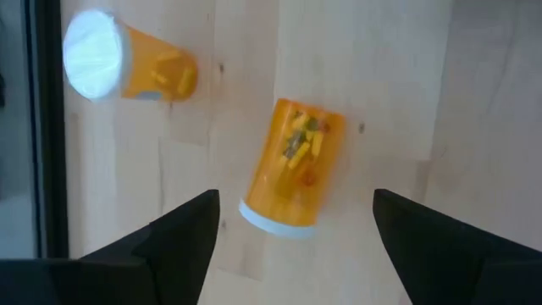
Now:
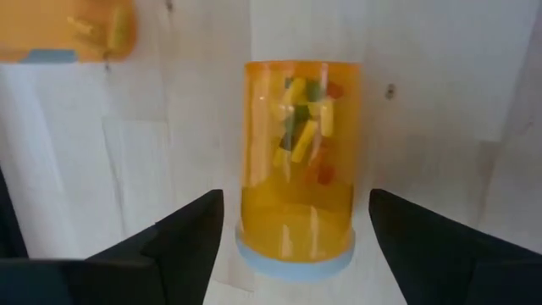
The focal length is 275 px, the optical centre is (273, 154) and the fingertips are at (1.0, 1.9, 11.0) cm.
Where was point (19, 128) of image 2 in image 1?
[91, 146]
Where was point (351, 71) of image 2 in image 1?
[337, 118]
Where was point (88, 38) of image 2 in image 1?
[163, 86]
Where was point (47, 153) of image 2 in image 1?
[109, 165]
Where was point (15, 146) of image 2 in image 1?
[84, 159]
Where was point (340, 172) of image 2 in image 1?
[320, 179]
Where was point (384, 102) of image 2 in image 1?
[357, 135]
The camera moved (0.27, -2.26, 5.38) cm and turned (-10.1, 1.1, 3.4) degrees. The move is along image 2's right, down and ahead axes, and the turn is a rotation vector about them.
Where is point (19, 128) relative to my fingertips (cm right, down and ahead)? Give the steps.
In image 1: (91, 146)
Lens distortion: small
Corrected for the turn = (91, 146) rotated by (10.1, -1.1, -3.4) degrees = (78, 108)
Disparity in x = 78 - 19 = 59 px
Pixels from centre = 78 - 273 = -195 px
Depth = (focal length * move right - pixels from centre * move ahead) / disparity = (275 * 0.27 - (-195) * 5.38) / 59 = (74.25 - (-1049.1)) / 59 = 1123.35 / 59 = 19.0 cm
Right of the camera ~ -17.7 cm
Down from the camera ~ -1.9 cm
From the fingertips = (right, down, depth) - fingertips = (-17.7, -1.9, 19.0) - (1.0, 1.9, 11.0) = (-18.7, -3.8, 8.0) cm
Would closing now pinch that exact spot? no
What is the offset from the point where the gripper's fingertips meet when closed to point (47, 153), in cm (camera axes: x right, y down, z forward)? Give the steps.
In image 1: (109, 165)
Lens distortion: small
Corrected for the turn = (109, 165) rotated by (10.1, -1.1, -3.4) degrees = (100, 126)
Disparity in x = 100 - 47 = 53 px
Pixels from centre = 100 - 273 = -173 px
Depth = (focal length * move right - pixels from centre * move ahead) / disparity = (275 * 0.27 - (-173) * 5.38) / 53 = (74.25 - (-930.74)) / 53 = 1004.99 / 53 = 19.0 cm
Right of the camera ~ -15.8 cm
Down from the camera ~ -0.1 cm
From the fingertips = (right, down, depth) - fingertips = (-15.8, -0.1, 19.0) - (1.0, 1.9, 11.0) = (-16.8, -2.0, 8.0) cm
Would closing now pinch that exact spot? no
